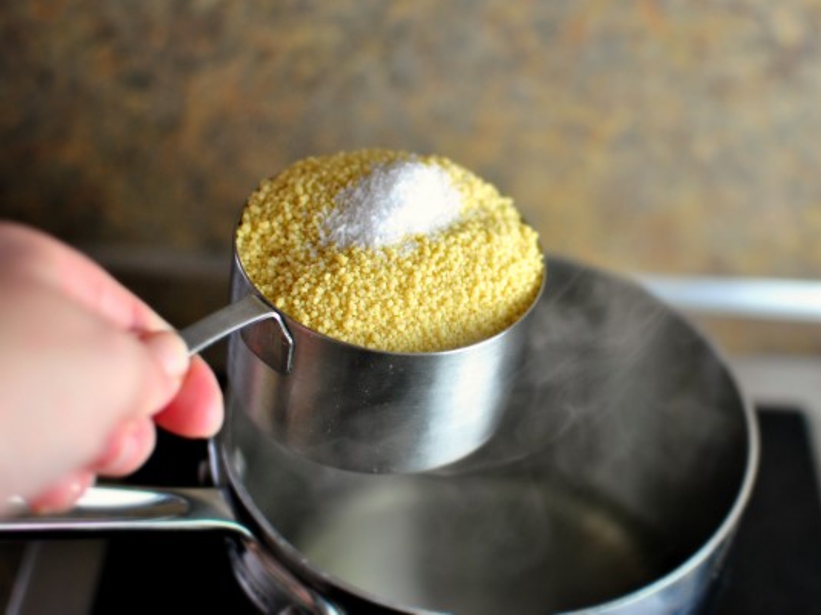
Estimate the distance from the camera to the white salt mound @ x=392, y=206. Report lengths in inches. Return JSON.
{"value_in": 16.2}
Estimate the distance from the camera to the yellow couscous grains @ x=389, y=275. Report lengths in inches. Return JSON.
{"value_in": 15.9}
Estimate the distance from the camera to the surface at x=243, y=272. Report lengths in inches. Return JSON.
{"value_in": 15.7}
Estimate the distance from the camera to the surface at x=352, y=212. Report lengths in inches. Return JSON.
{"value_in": 16.2}
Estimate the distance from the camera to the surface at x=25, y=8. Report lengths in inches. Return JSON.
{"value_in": 20.1}
